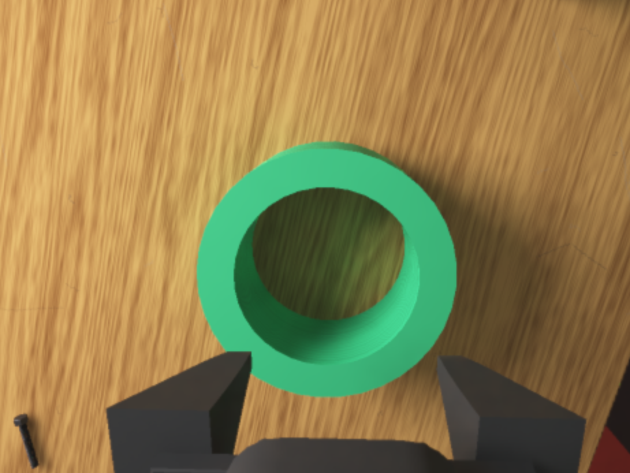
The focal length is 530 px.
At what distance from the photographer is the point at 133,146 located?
254 mm

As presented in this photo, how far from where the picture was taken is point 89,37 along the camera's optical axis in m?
0.24

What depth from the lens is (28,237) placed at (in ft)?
0.88

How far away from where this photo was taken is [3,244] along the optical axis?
268 millimetres

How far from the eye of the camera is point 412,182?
0.670ft

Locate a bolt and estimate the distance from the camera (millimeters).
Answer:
(26, 439), 289 millimeters

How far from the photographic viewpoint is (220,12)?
23.7 centimetres

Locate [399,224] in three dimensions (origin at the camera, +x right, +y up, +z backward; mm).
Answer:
(42, 6, -257)

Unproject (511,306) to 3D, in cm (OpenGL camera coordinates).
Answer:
(10.0, -3.6, -26.5)

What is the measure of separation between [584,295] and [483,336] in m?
0.06

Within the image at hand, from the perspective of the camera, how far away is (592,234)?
25.4 centimetres

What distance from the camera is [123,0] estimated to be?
23.8 cm
